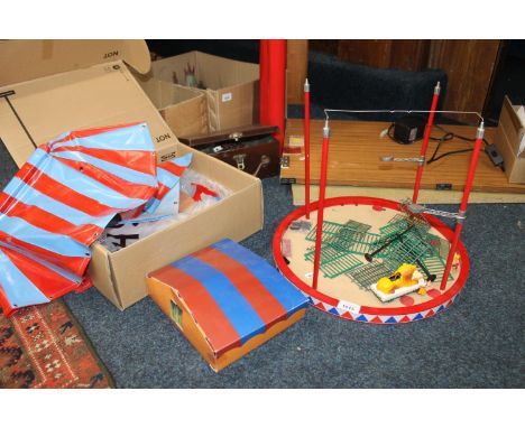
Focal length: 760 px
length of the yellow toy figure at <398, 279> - 0.12 meters
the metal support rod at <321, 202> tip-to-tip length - 0.47 meters
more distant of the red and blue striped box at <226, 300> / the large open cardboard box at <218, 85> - the large open cardboard box
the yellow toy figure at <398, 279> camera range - 2.16 meters
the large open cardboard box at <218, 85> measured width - 0.45 meters
